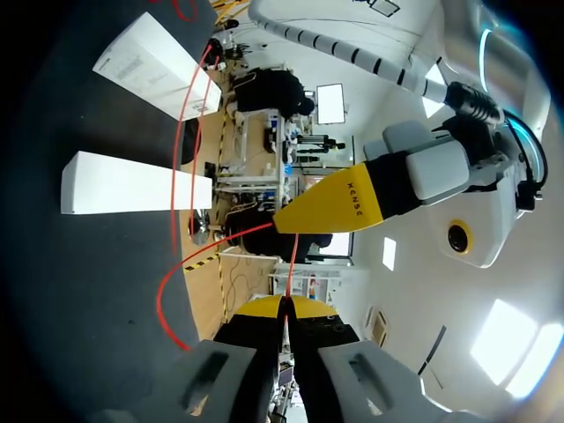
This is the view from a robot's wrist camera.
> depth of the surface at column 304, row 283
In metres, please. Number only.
4.351
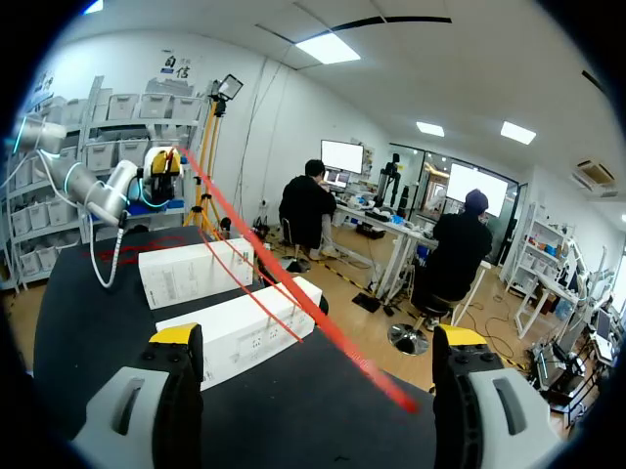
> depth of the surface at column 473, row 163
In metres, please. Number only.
4.254
